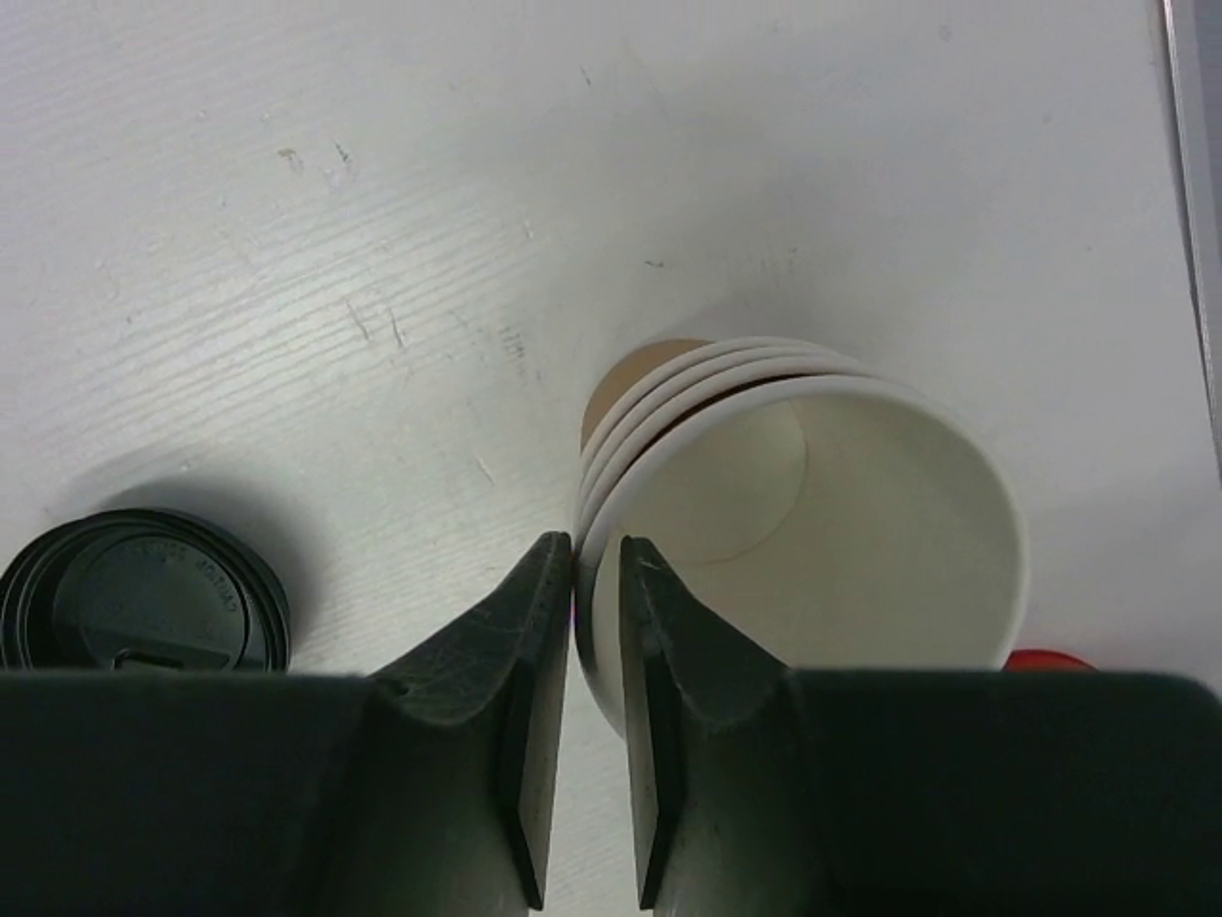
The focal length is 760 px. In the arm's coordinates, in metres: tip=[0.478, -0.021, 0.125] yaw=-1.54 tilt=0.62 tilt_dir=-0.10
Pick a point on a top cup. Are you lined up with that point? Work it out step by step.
Top cup: at (596, 545)
Going straight down, the gripper lands at: (592, 550)
Gap right in the picture ≈ -0.001 m
Gap up in the picture ≈ 0.006 m
Picture right, in the arm's axes = (cos(yaw), sin(yaw)) = (cos(-1.54), sin(-1.54)) = (0.031, -1.000)
Picture up, in the arm's axes = (-sin(yaw), cos(yaw)) = (1.000, 0.031)
Move = gap right × picture right + gap up × picture up = -0.001 × (0.031, -1.000) + 0.006 × (1.000, 0.031) = (0.006, 0.001) m
Target = tip + move = (0.478, -0.021) + (0.006, 0.001) = (0.484, -0.020) m
Length of the move = √(0.006² + 0.001²) = 0.006 m
Lined up (within 0.02 m)? 0.006 < 0.02, so yes
